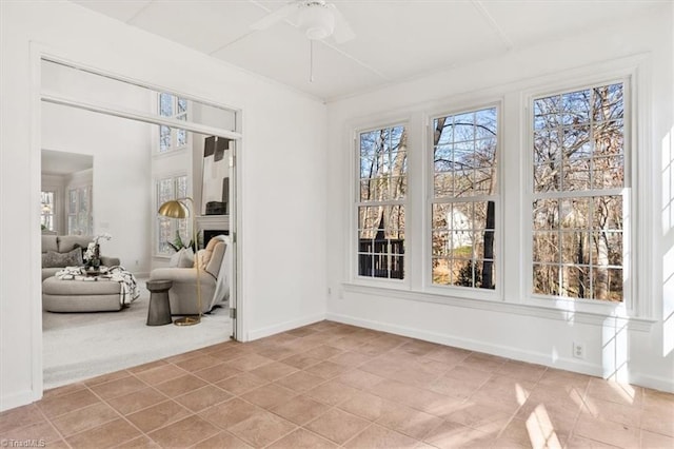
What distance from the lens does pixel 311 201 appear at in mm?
4730

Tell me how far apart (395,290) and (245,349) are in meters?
1.74

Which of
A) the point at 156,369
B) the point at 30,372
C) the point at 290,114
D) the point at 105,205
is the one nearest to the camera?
the point at 30,372

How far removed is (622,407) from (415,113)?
10.2ft

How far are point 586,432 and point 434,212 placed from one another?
231 cm

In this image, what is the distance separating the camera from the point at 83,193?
232 inches

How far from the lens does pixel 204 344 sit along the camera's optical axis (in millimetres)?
3826

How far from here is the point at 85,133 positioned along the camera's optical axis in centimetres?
610

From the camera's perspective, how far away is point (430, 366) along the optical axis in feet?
10.7

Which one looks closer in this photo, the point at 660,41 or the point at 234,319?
the point at 660,41

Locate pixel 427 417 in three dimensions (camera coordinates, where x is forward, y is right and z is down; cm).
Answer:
(236, 57, 123)

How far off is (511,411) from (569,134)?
233 centimetres

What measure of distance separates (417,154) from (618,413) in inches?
109

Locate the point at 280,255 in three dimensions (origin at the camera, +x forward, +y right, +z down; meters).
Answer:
(4.33, -0.66, 0.36)

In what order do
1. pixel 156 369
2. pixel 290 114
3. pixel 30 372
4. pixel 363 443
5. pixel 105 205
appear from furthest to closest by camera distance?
1. pixel 105 205
2. pixel 290 114
3. pixel 156 369
4. pixel 30 372
5. pixel 363 443

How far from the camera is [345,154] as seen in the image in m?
4.73

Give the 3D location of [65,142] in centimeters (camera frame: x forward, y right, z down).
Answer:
(580, -422, -127)

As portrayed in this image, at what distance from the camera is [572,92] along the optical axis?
10.5 ft

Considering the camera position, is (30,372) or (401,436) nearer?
(401,436)

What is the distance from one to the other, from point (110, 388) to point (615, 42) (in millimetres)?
4743

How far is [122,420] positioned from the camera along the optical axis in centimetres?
232

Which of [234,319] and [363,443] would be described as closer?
[363,443]

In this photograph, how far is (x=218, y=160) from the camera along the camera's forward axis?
586cm
